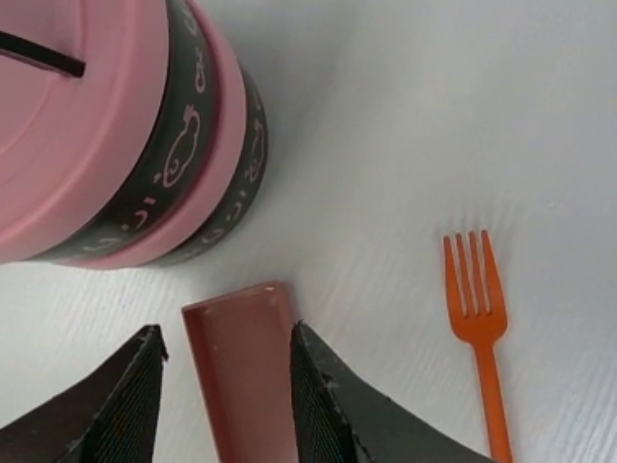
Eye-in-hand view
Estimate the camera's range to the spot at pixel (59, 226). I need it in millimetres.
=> 171
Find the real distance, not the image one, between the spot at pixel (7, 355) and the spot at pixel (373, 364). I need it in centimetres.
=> 19.3
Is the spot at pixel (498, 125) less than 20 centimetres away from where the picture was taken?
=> no
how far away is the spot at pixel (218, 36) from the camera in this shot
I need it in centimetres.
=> 23.7
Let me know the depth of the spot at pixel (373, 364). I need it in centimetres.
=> 28.6
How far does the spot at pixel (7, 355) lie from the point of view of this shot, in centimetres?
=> 32.5
